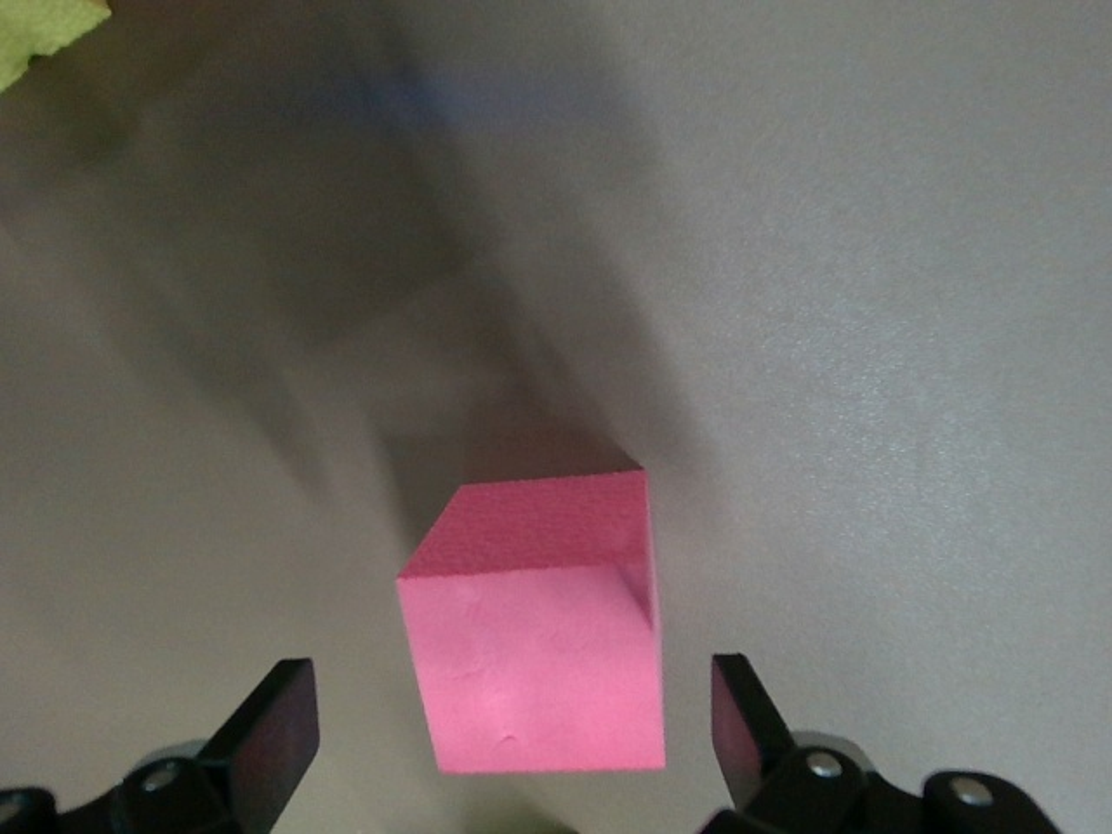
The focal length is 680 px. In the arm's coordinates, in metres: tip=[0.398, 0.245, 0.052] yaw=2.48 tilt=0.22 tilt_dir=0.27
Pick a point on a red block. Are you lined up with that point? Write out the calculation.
Red block: at (541, 647)
Going straight down, the gripper lands at: (516, 664)
Offset right in the picture ≈ 0.007 m
Offset up in the picture ≈ 0.008 m
Picture right, in the arm's axes = (cos(yaw), sin(yaw)) = (cos(2.48), sin(2.48)) = (-0.789, 0.614)
Picture up, in the arm's axes = (-sin(yaw), cos(yaw)) = (-0.614, -0.789)
Move = offset right × picture right + offset up × picture up = 0.007 × (-0.789, 0.614) + 0.008 × (-0.614, -0.789) = (-0.010, -0.002) m
Goal = tip + move = (0.398, 0.245) + (-0.010, -0.002) = (0.388, 0.243) m
Distance to move = √((-0.010)² + (-0.002)²) = 0.010 m
Lined up (within 0.02 m)? 0.010 < 0.02, so yes
